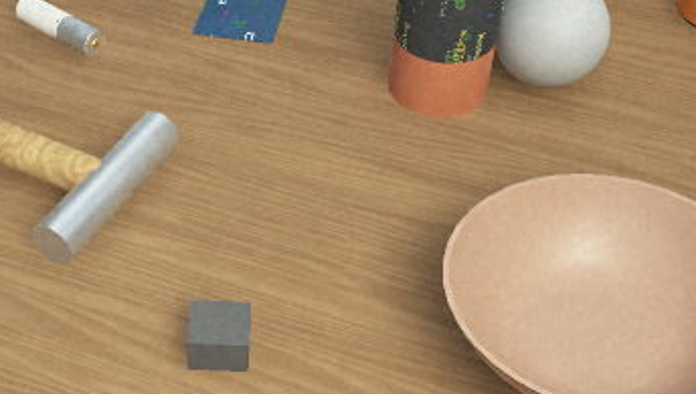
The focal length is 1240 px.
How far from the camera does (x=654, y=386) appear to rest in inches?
24.60

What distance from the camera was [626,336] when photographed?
648 mm

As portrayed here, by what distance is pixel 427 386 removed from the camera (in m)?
0.62

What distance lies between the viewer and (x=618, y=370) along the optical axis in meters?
0.63

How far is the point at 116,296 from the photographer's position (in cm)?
64.8

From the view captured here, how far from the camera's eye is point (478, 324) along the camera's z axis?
628 millimetres

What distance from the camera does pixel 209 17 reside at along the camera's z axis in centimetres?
83.4
